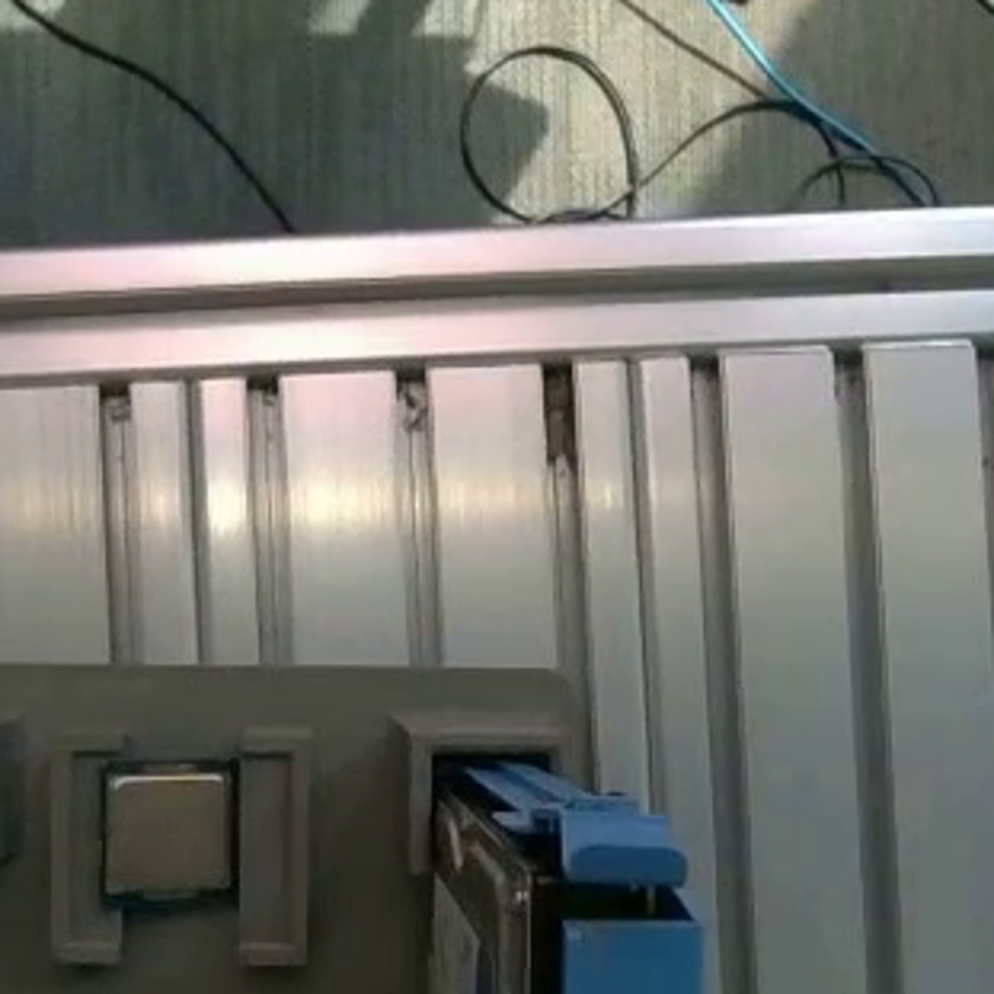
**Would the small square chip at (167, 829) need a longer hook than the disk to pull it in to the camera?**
Yes

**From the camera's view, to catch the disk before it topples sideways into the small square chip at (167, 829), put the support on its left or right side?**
Left

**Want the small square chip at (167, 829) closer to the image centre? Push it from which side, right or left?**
Left

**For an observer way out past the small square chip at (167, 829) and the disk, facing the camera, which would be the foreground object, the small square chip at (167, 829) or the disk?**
The small square chip

